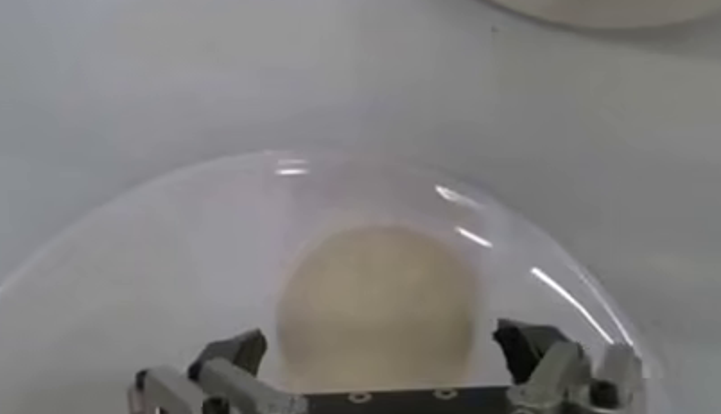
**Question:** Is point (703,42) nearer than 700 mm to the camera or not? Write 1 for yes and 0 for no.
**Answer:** 1

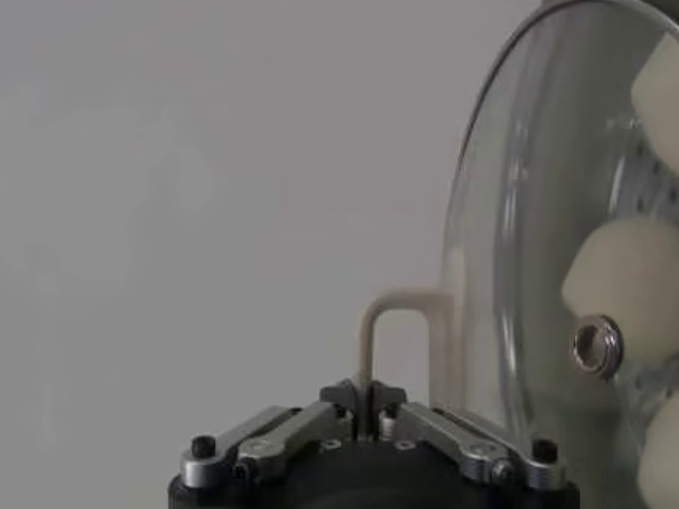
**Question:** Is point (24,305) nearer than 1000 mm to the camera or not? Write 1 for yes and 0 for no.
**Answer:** 1

